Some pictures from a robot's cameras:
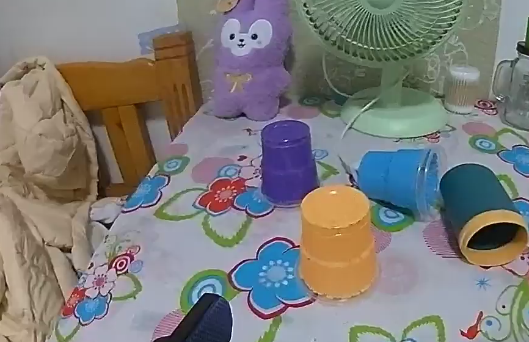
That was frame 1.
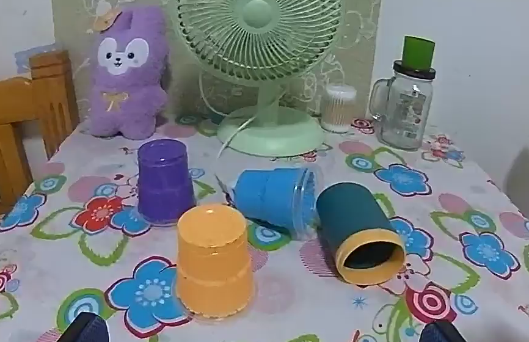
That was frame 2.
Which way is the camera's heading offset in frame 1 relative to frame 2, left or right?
left
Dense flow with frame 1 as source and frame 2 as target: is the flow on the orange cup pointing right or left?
left
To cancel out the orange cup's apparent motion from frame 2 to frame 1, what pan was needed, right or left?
right
